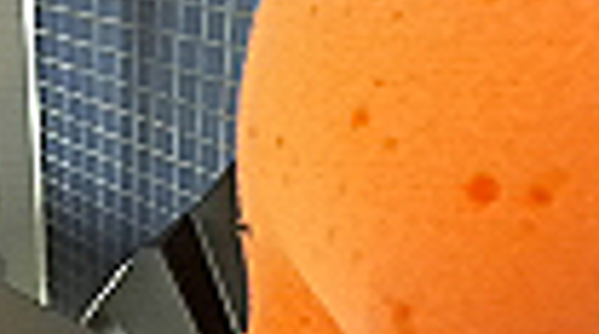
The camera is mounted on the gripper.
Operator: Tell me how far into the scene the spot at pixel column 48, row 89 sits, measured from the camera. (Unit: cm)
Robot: Close to 106 cm.
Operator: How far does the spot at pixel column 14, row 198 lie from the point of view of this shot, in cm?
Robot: 114 cm, roughly.
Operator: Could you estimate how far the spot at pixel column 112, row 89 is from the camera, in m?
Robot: Its depth is about 0.94 m.
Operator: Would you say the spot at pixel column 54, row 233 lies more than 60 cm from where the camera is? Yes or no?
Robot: yes
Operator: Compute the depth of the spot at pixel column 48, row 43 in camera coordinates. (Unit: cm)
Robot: Somewhere near 102 cm.
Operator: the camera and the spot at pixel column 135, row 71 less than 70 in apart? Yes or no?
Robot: yes
